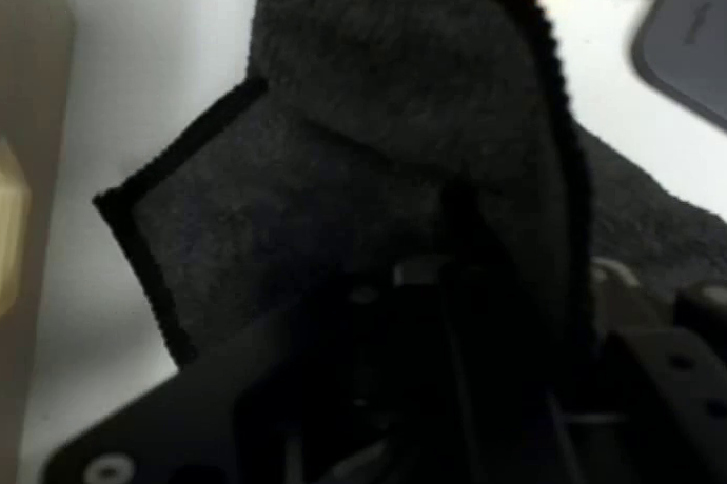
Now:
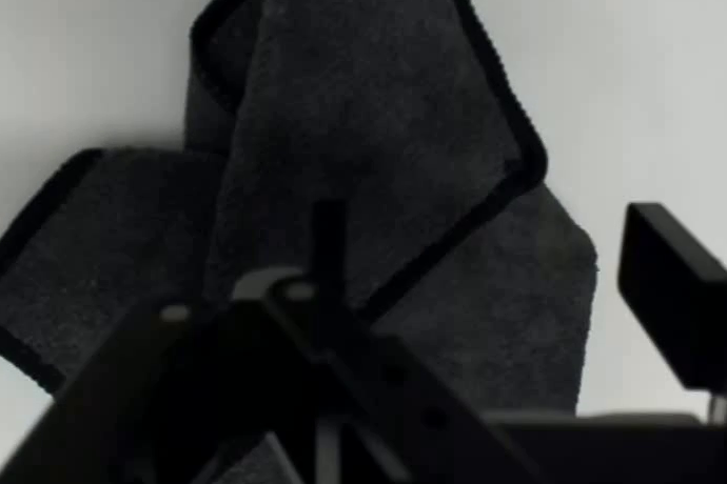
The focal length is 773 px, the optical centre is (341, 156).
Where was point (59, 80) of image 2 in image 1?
hidden
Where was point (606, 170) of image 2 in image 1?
out of view
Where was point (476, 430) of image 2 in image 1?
on the gripper
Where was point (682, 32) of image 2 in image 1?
out of view
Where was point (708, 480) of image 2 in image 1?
on the gripper
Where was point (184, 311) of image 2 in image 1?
on the gripper
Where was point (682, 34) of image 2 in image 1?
out of view
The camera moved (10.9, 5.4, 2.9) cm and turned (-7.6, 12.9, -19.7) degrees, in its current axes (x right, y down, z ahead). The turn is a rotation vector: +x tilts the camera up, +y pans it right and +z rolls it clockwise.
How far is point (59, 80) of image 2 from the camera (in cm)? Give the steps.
Match in image 1: hidden, so can't triangulate
Depth ≈ 21.7 cm
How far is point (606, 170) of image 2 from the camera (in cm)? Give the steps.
Match in image 1: out of view, so can't triangulate
Depth ≈ 28.5 cm
